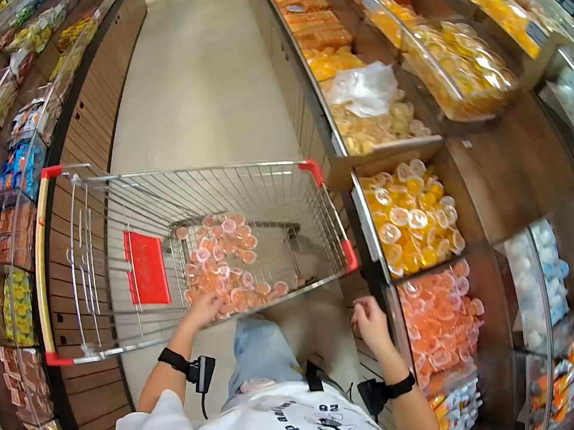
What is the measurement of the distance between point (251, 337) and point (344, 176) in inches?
23.95

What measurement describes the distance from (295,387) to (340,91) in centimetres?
72.3

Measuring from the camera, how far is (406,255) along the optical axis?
62.5 cm

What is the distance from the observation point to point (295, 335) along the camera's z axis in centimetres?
133.5

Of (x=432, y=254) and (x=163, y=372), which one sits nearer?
(x=163, y=372)

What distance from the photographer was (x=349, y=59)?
929 mm

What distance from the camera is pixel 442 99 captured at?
56.8 centimetres

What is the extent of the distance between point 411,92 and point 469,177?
34.1 cm

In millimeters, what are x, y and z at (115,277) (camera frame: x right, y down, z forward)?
(-995, 383, 1302)

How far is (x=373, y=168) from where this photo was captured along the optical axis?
0.738 m

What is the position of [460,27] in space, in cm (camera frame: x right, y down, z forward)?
(53.6, -55.4, 52.7)

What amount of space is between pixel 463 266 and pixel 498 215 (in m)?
0.179

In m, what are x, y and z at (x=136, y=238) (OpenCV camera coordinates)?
(-0.454, 0.078, 0.719)

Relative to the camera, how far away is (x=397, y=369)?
0.375 metres

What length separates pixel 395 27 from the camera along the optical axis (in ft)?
2.023

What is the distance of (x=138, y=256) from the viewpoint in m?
0.698

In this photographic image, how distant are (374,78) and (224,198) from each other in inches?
24.65

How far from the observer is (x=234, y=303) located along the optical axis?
2.830 feet

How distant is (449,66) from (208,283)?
996mm
